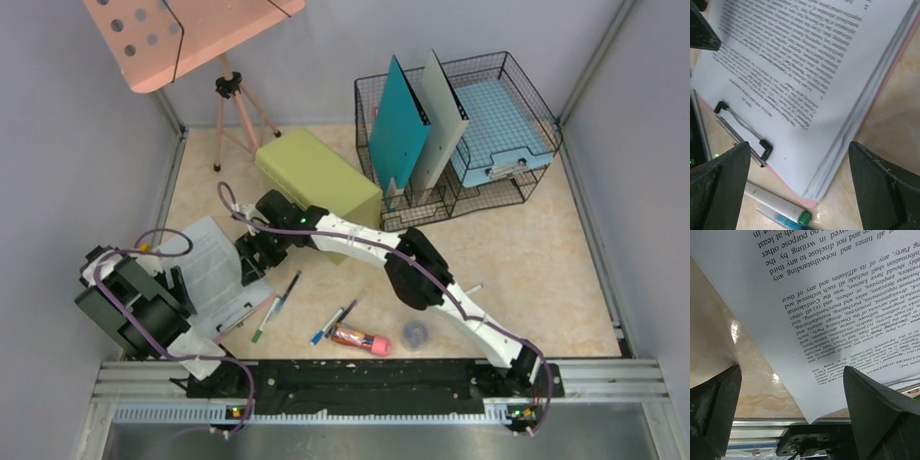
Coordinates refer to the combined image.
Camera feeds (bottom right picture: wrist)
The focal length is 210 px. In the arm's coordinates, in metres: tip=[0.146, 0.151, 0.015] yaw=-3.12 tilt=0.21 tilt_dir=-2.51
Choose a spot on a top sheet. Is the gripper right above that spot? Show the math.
Top sheet: at (809, 412)
Going straight down, the gripper lands at: (789, 364)
Offset right in the picture ≈ 0.020 m
Offset up in the picture ≈ -0.077 m
Picture right, in the arm's axes = (cos(yaw), sin(yaw)) = (cos(-3.12), sin(-3.12)) = (-1.000, -0.022)
Picture up, in the arm's axes = (-sin(yaw), cos(yaw)) = (0.022, -1.000)
Move = offset right × picture right + offset up × picture up = 0.020 × (-1.000, -0.022) + (-0.077) × (0.022, -1.000) = (-0.022, 0.077) m
Goal = tip + move = (0.146, 0.151) + (-0.022, 0.077) = (0.124, 0.228) m
Distance to move = √((-0.022)² + 0.077²) = 0.080 m
Lined up (within 0.02 m)? 0.080 ≥ 0.02, so no
